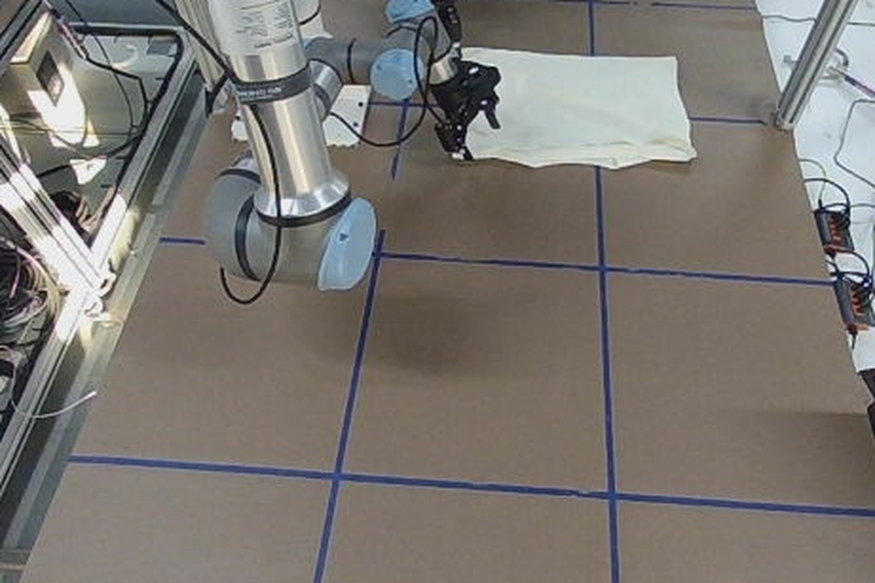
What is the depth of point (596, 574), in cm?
94.4
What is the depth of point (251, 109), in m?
0.749
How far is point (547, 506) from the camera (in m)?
0.997
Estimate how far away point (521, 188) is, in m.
1.345
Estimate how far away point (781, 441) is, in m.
1.054
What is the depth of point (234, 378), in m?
1.112
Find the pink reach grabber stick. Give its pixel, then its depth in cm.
(839, 71), 168.5 cm
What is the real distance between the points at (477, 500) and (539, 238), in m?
0.491
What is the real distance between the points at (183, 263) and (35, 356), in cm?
101.6
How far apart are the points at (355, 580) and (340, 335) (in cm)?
38.4
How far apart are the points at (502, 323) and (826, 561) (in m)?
0.574
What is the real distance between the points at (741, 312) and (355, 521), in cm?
70.9
